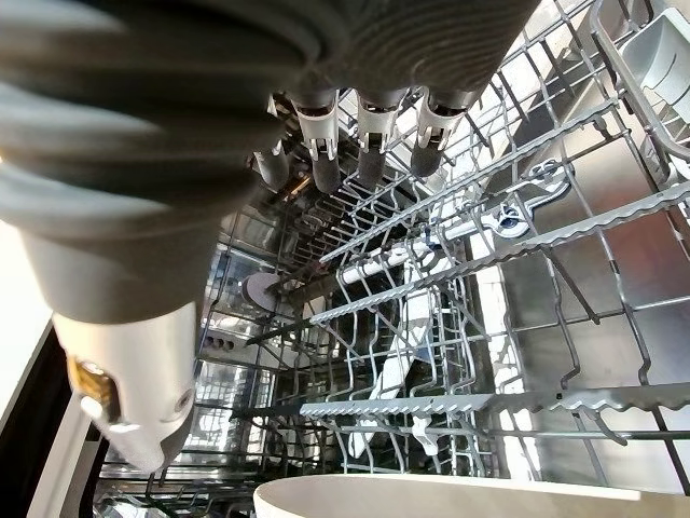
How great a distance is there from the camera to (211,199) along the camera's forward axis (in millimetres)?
53

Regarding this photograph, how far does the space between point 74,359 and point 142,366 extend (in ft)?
0.037

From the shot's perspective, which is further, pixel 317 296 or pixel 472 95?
pixel 317 296

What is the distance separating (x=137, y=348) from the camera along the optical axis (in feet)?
0.195

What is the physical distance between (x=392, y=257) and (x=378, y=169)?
0.174 metres

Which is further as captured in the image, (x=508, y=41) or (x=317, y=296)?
(x=317, y=296)

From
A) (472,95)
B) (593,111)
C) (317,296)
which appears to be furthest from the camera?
(317,296)

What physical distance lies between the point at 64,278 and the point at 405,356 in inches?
12.12

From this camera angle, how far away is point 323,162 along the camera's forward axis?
17.9 cm

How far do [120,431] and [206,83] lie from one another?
0.222 ft

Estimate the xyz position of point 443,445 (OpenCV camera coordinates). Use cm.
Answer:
(8.9, 13.2, 26.6)

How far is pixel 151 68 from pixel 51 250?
0.093ft

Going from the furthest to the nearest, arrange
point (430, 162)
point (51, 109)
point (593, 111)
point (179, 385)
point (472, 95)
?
point (593, 111), point (430, 162), point (472, 95), point (179, 385), point (51, 109)

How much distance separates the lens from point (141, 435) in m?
0.074

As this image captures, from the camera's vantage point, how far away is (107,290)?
5.2cm

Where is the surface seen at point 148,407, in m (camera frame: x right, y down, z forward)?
(-0.036, 0.027, 0.069)

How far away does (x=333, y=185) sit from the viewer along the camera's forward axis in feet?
0.630

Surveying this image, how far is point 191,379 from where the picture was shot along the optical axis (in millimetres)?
76

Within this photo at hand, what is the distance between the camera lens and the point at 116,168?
45 millimetres

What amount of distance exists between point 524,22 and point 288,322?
0.449 meters

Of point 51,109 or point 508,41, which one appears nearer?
point 51,109

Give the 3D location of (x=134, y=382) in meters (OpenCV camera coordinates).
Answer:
(-0.036, 0.020, 0.064)

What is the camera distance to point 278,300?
491 millimetres
